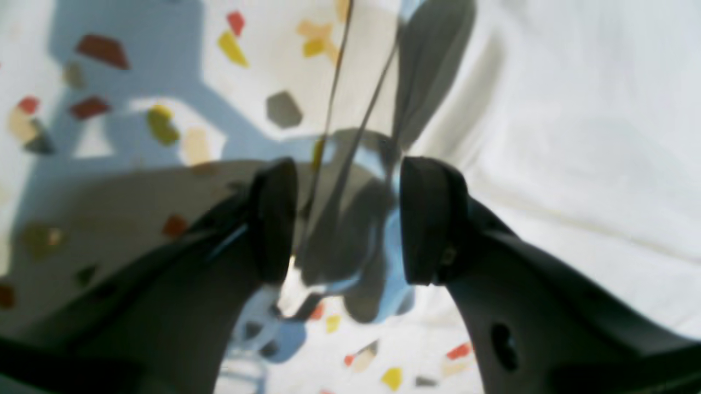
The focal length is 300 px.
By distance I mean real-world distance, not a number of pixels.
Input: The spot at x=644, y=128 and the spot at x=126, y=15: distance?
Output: 25.8 centimeters
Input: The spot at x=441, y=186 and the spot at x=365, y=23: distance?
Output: 7.0 centimeters
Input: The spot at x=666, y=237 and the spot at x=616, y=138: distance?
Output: 9.5 centimeters
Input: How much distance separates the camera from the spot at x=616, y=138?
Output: 16.9 centimeters
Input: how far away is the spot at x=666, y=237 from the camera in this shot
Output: 20.2 centimeters
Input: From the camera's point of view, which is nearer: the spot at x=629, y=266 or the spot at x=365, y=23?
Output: the spot at x=365, y=23
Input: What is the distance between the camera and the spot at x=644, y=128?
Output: 17.7 centimeters
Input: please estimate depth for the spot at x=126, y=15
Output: 8.6 centimeters
